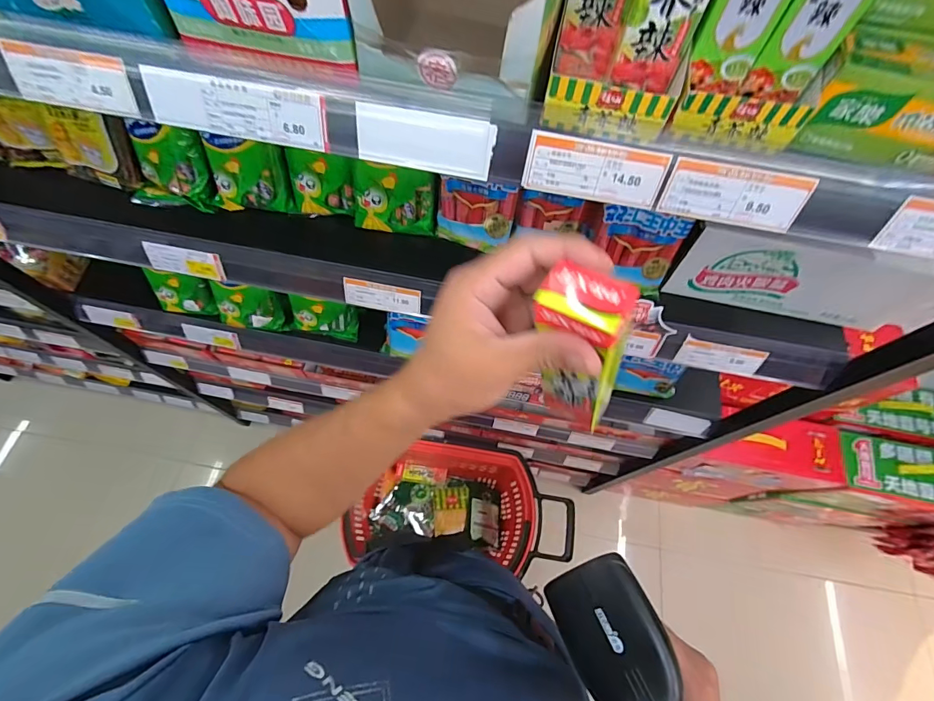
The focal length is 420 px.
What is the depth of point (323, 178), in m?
0.502
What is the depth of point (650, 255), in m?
0.468
